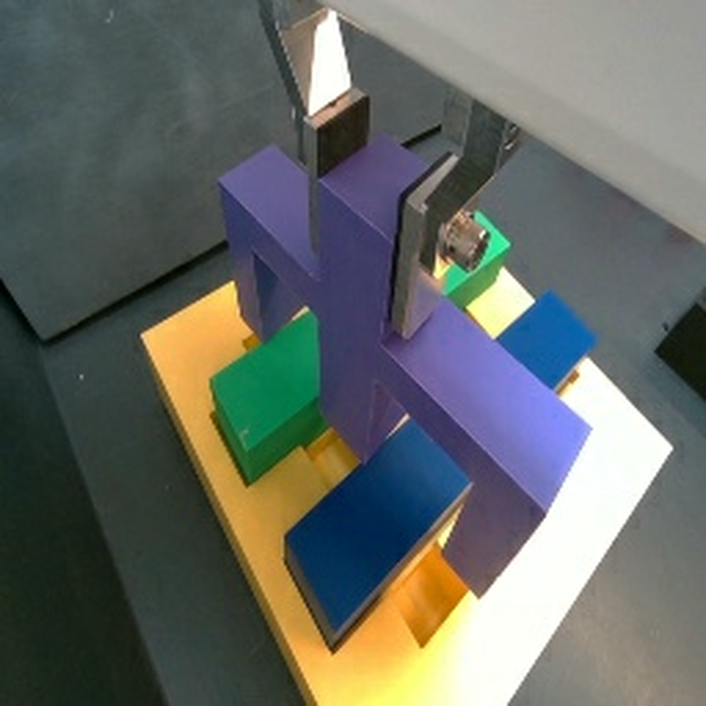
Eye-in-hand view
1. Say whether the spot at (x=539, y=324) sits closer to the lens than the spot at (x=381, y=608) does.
nope
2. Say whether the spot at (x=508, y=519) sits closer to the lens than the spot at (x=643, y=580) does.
yep
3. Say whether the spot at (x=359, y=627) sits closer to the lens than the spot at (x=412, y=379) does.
nope
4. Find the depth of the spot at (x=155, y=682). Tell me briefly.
Roughly 22.0cm.
